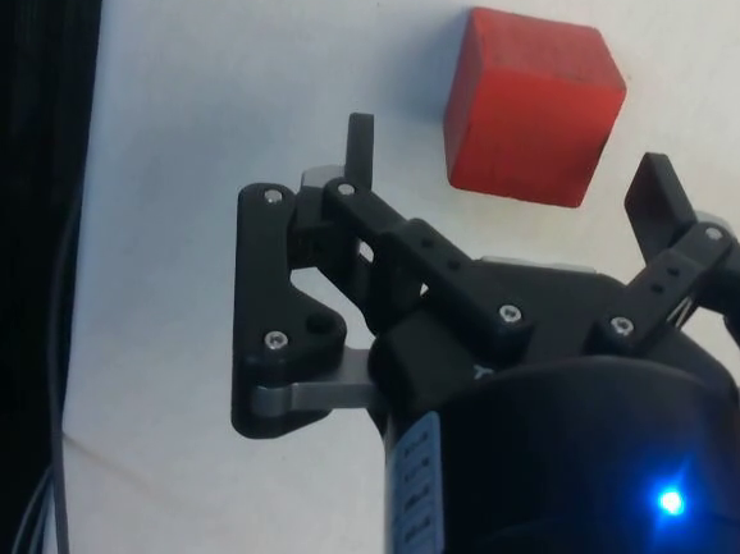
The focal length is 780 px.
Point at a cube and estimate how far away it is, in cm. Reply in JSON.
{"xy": [539, 87], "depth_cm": 25.4}
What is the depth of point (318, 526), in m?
0.501
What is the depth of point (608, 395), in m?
0.115
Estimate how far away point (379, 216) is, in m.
0.172
